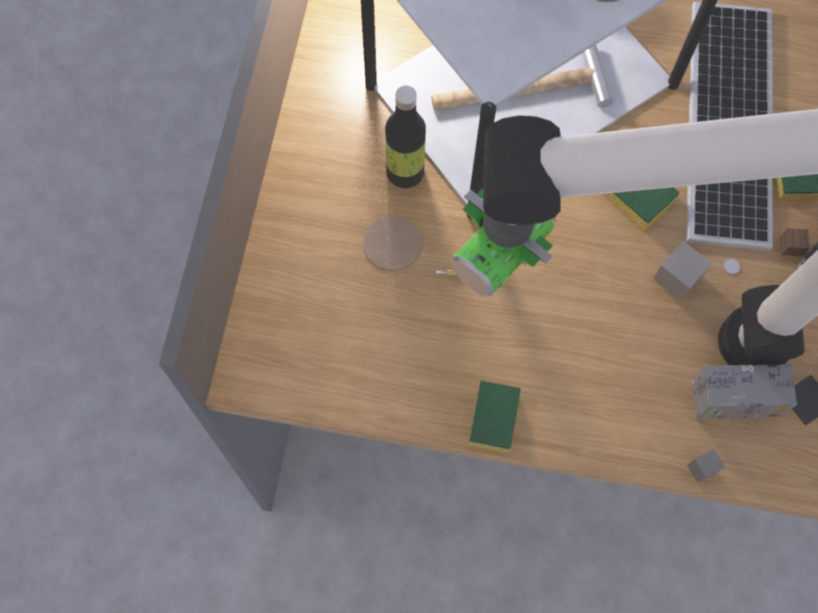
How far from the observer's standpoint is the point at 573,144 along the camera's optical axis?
110.2 cm

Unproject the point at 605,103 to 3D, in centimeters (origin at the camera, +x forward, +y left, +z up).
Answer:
(174.6, -31.3, 32.4)

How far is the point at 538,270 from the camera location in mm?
1671

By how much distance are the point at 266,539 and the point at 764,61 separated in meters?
1.418

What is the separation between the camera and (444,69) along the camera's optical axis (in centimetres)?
177.9

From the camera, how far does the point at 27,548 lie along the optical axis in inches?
94.33

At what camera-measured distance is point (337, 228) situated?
1.692 metres

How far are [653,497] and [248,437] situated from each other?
38.23 inches

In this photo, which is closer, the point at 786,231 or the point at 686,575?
the point at 786,231

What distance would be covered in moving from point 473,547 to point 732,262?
3.302 ft

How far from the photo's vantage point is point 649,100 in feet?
5.817

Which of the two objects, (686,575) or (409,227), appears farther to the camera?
(686,575)

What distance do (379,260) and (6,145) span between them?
1467mm

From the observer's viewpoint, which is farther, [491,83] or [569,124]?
[569,124]

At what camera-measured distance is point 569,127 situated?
5.725ft

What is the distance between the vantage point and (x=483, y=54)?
56.17 inches

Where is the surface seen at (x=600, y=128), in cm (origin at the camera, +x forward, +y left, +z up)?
(174.4, -30.4, 28.3)
